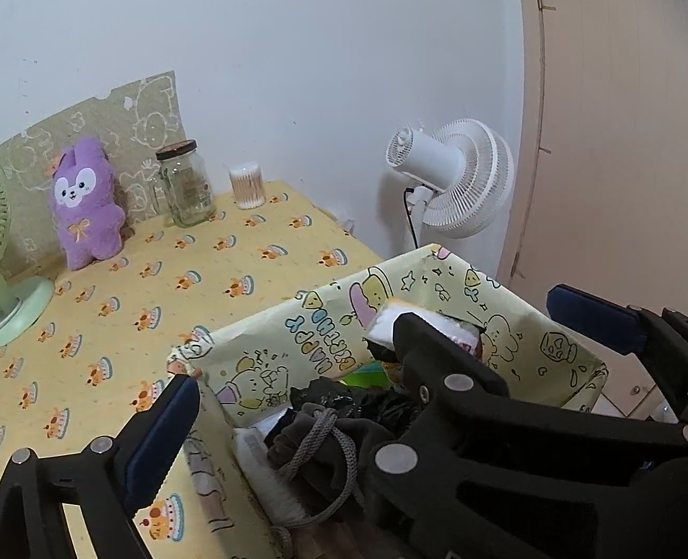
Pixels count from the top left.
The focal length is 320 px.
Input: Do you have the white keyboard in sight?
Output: no
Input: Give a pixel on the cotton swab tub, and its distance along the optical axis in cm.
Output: (247, 183), 52.0 centimeters
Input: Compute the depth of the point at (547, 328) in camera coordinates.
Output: approx. 15.7 centimeters
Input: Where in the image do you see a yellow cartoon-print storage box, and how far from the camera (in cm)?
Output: (316, 335), 19.6 centimeters
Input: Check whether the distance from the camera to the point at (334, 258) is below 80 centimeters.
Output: yes
